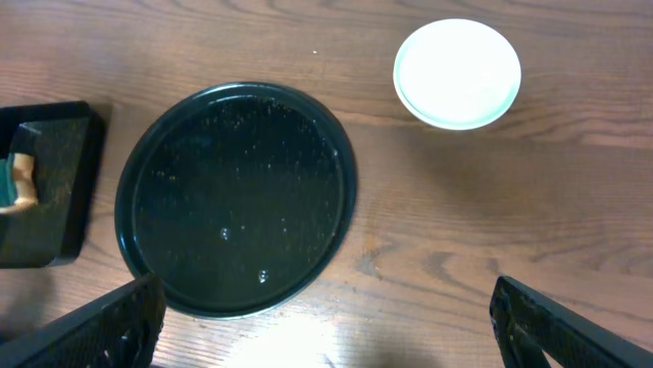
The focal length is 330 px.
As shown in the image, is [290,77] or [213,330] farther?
[290,77]

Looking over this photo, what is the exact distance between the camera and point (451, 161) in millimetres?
487

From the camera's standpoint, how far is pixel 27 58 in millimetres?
646

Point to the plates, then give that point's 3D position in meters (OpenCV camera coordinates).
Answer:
(458,74), at (0.212, -0.170, 0.516)

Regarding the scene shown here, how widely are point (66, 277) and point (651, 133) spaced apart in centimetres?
88.0

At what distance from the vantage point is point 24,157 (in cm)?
54.5

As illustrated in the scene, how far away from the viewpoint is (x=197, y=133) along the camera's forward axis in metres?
0.543

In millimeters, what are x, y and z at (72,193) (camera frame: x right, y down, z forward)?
(-379, 17, 497)

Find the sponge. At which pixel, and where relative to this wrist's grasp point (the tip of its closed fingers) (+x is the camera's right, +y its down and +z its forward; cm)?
(18, 178), offset (-48.7, -4.2, 43.0)

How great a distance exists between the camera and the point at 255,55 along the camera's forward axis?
23.10 inches

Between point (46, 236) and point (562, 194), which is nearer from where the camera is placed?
point (562, 194)

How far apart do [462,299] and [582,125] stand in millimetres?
313

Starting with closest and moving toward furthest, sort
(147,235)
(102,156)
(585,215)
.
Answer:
(585,215) → (147,235) → (102,156)

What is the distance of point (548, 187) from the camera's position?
0.459 m

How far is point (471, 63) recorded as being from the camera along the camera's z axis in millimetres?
517

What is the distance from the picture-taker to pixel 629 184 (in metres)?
0.449

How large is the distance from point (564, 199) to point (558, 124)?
0.117m

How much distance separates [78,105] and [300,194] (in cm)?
40.6

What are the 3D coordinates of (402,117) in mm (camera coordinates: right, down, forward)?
(124, -102, 518)

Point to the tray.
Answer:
(237,194)
